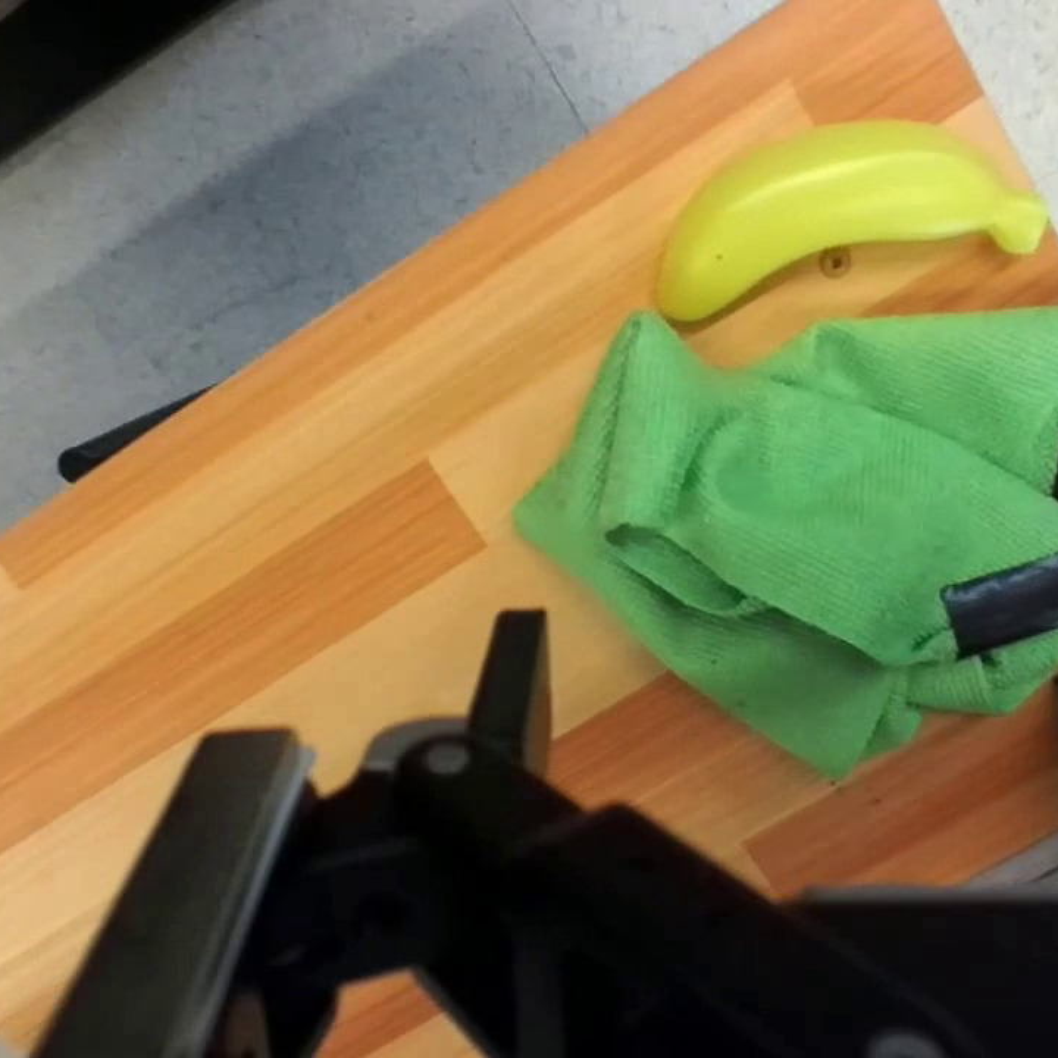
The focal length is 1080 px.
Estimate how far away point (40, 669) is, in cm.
32.2
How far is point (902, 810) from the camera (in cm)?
34.7
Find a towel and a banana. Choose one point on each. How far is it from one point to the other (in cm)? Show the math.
Towel: pixel (813, 506), depth ~ 27.8 cm
Banana: pixel (848, 193), depth ~ 28.1 cm
Gap in the image plane ~ 8.2 cm
Depth gap = 28.1 - 27.8 = 0.3 cm
Distance = sqrt(gap in the image plane**2 + depth gap**2) = sqrt(8.2**2 + 0.3**2) = 8.2 cm
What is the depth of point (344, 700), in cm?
33.1
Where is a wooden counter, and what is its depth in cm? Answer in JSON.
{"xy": [312, 542], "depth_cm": 31.6}
